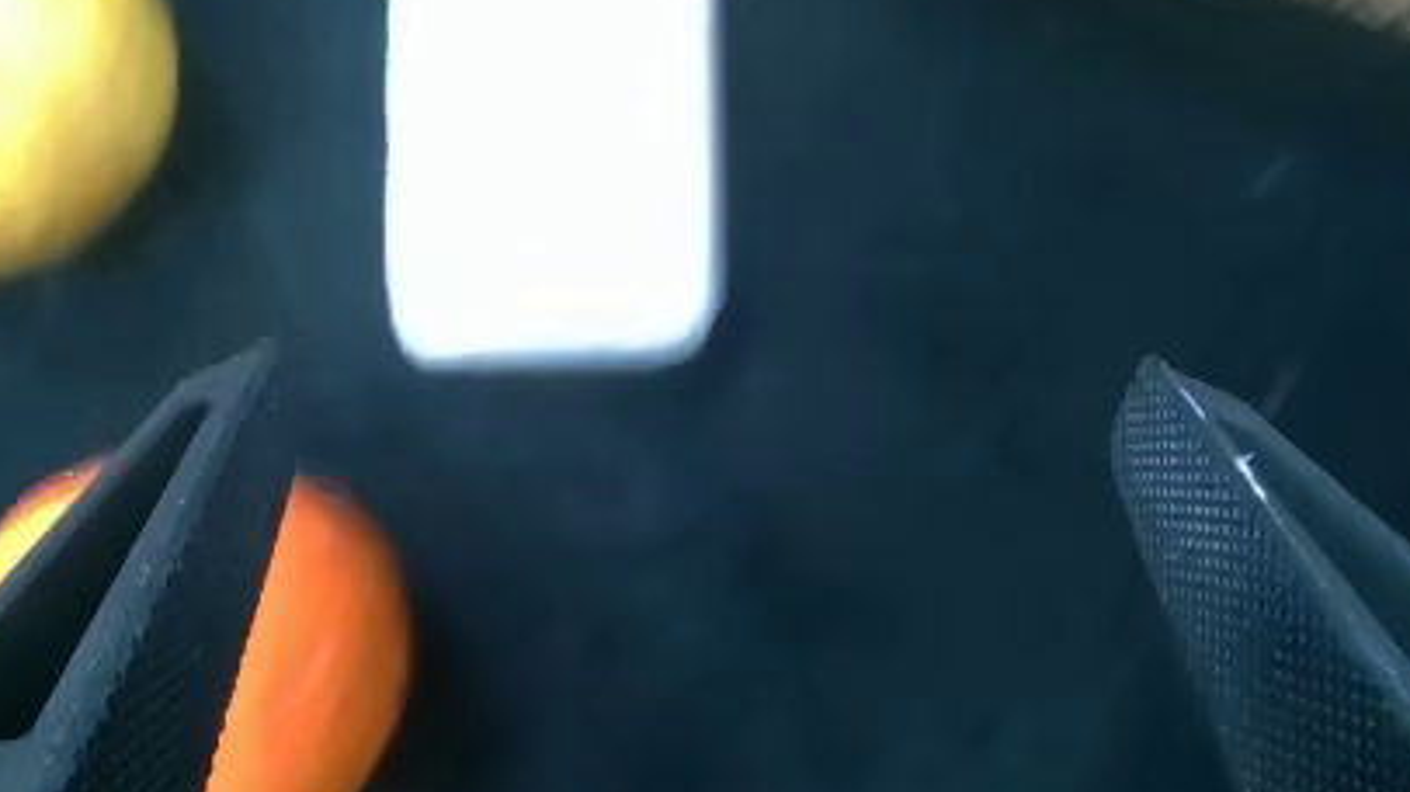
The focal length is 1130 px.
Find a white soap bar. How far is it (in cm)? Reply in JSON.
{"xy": [553, 99], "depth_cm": 20.1}
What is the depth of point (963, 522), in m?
0.21
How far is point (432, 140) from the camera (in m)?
0.20
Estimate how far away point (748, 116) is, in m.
0.22
